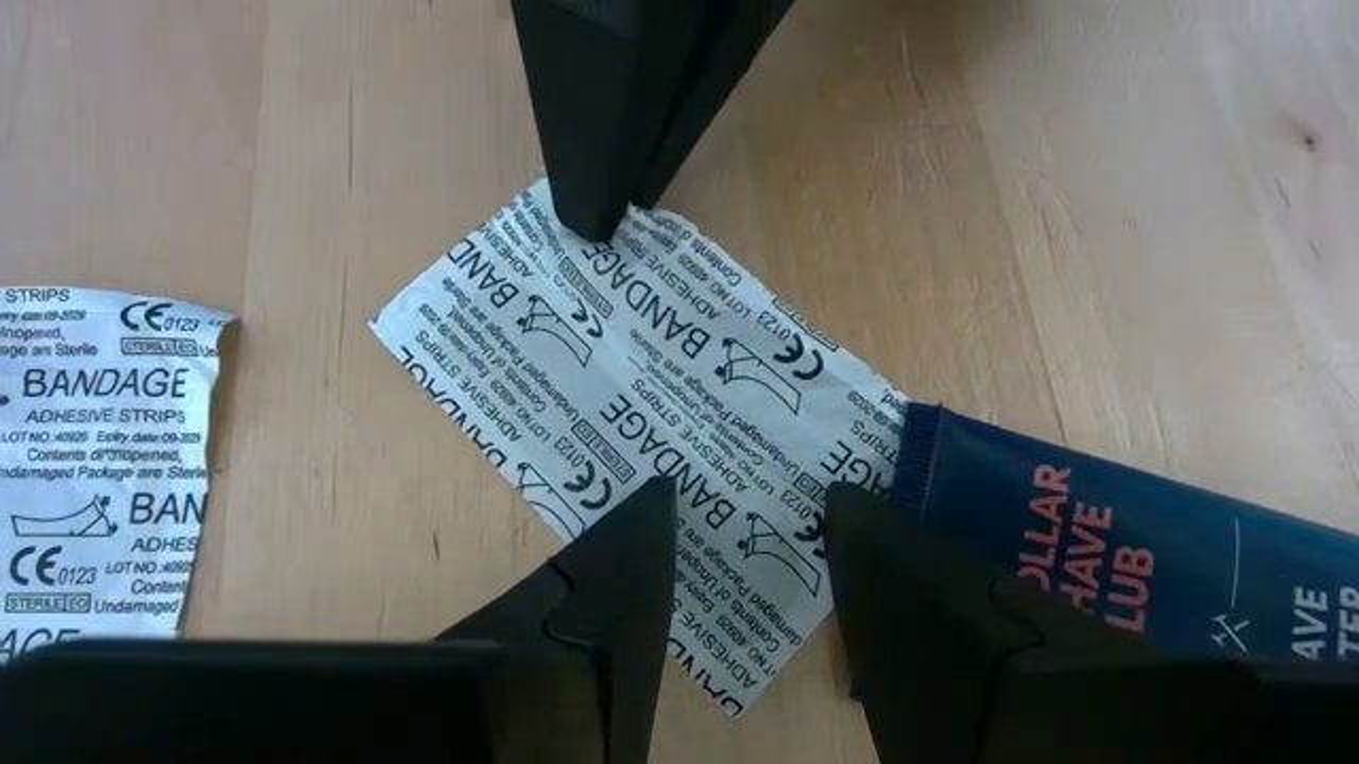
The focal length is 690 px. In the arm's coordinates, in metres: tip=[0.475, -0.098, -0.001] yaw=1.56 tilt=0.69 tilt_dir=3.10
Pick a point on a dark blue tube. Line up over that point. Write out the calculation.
Dark blue tube: pixel (1105, 554)
Where the gripper would land: (749, 508)
Gap right in the picture ~ 0.047 m
Gap up in the picture ~ -0.009 m
Picture right, in the arm's axes = (cos(yaw), sin(yaw)) = (cos(1.56), sin(1.56)) = (0.011, 1.000)
Picture up, in the arm's axes = (-sin(yaw), cos(yaw)) = (-1.000, 0.011)
Move = gap right * picture right + gap up * picture up = 0.047 * (0.011, 1.000) + (-0.009) * (-1.000, 0.011) = (0.010, 0.047) m
New position = tip + move = (0.475, -0.098) + (0.010, 0.047) = (0.485, -0.051) m
Distance to move = sqrt(0.010**2 + 0.047**2) = 0.048 m
Lined up to begin with (within 0.02 m)? 0.048 >= 0.02, so no
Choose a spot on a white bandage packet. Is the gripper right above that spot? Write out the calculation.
White bandage packet: pixel (635, 363)
Where the gripper would land: (749, 508)
Gap right in the picture ~ -0.018 m
Gap up in the picture ~ 0.023 m
Picture right, in the arm's axes = (cos(yaw), sin(yaw)) = (cos(1.56), sin(1.56)) = (0.011, 1.000)
Picture up, in the arm's axes = (-sin(yaw), cos(yaw)) = (-1.000, 0.011)
Move = gap right * picture right + gap up * picture up = -0.018 * (0.011, 1.000) + 0.023 * (-1.000, 0.011) = (-0.023, -0.018) m
New position = tip + move = (0.475, -0.098) + (-0.023, -0.018) = (0.452, -0.116) m
Distance to move = sqrt((-0.023)**2 + (-0.018)**2) = 0.029 m
Lined up (within 0.02 m)? 0.029 >= 0.02, so no
